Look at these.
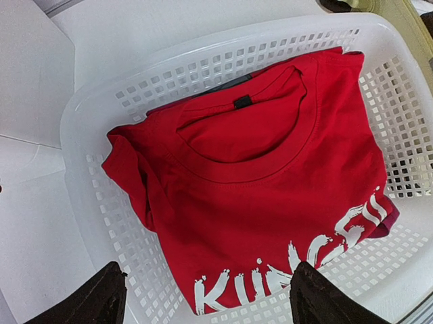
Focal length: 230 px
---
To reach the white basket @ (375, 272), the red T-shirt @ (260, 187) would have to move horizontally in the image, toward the right.
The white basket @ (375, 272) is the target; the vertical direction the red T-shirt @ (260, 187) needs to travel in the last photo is down.
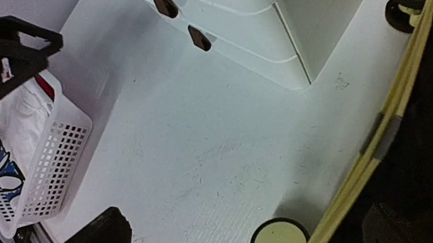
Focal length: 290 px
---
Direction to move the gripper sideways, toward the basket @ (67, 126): left.
